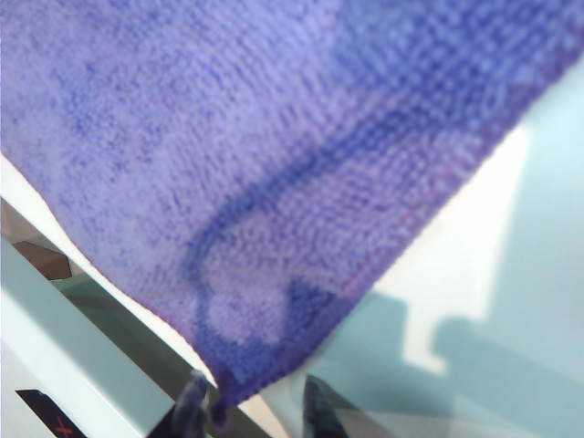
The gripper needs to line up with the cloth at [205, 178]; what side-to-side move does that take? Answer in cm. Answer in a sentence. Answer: The side offset from the fingertips to the cloth works out to 1.1 cm to the left.
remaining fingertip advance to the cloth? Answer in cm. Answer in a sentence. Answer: To be level with the cloth, the gripper must still advance 1.7 cm.
